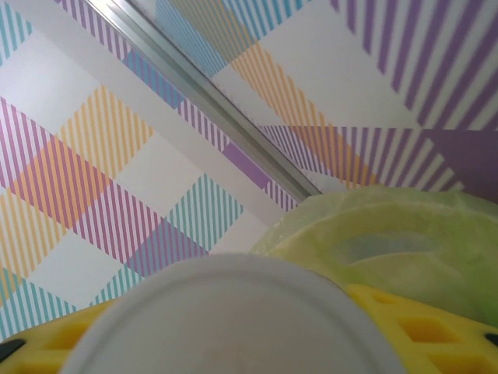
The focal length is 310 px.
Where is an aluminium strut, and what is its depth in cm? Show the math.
Location: (210, 101)
Endpoints: (195, 105), (214, 85)
Size in the image = √((214 − 195)² + (105 − 85)²) = 28 px
Physical size ≈ 3.5 cm
Distance from the camera = focal length × physical size / size in the image = 310 × 3.5 / 28 = 38.8 cm
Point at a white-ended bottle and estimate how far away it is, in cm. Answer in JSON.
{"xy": [226, 319], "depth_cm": 6.1}
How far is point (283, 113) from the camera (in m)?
0.30
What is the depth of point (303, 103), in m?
0.25
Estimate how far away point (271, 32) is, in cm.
19.2
